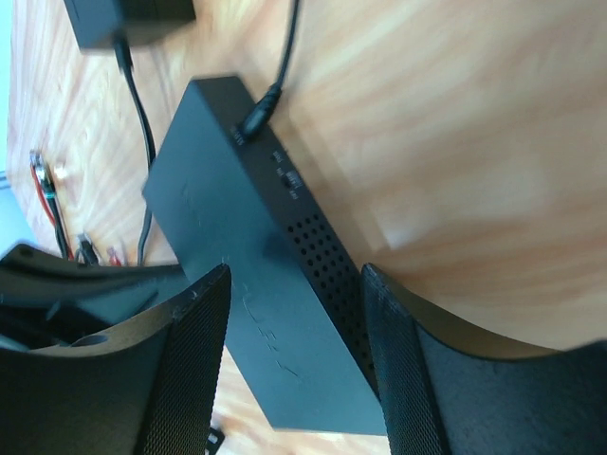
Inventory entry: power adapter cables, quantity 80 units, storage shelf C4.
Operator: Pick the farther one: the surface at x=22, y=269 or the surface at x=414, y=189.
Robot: The surface at x=22, y=269.
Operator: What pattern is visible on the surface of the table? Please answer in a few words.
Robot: Light wood grain
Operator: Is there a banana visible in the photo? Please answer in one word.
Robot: No
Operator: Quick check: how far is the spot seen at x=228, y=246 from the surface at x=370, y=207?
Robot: 6.9 cm.
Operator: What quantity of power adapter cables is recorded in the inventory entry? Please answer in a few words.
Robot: 80 units
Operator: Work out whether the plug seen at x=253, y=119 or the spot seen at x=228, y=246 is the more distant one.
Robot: The spot seen at x=228, y=246.
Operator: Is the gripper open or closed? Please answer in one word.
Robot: Open
